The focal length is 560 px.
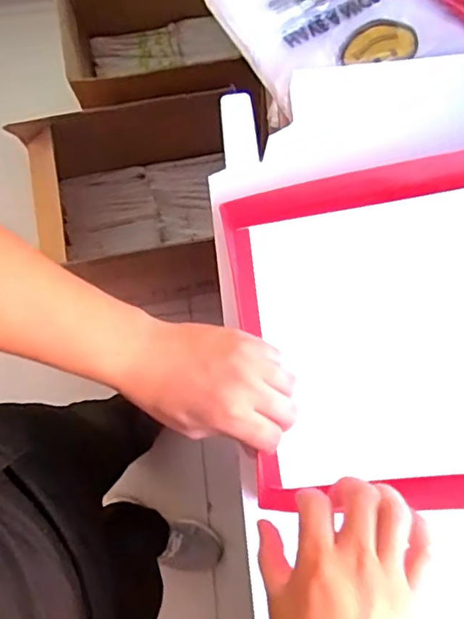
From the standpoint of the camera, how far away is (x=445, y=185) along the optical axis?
399 millimetres

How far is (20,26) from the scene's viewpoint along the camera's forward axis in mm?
1396

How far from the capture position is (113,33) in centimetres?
123.7

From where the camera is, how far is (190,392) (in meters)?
0.36

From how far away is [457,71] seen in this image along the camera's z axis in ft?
1.44

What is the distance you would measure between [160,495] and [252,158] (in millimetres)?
907

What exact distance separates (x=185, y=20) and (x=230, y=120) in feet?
3.02

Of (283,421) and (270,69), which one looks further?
(270,69)

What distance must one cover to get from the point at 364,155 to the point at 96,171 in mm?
875

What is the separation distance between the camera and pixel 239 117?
0.45m

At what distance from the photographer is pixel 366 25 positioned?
0.48 meters

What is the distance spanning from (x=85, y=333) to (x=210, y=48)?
1.05 metres

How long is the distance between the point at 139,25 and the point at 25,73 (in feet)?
1.19

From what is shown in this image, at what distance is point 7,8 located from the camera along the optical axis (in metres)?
1.38

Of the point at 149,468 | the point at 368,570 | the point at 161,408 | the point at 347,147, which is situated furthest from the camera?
the point at 149,468

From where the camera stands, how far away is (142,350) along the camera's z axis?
0.36 metres

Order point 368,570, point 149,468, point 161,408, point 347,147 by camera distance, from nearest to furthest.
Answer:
point 368,570, point 161,408, point 347,147, point 149,468

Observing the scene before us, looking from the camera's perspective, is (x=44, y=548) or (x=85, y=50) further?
(x=85, y=50)

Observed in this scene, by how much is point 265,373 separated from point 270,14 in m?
0.32

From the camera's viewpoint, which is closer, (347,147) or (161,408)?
(161,408)

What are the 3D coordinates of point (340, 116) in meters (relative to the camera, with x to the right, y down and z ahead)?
(0.088, -0.155, 0.446)

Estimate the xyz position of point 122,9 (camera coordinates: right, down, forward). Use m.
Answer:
(-0.225, -0.623, 1.178)

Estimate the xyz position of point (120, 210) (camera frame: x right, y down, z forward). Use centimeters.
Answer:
(-23.5, -21.0, 120.6)
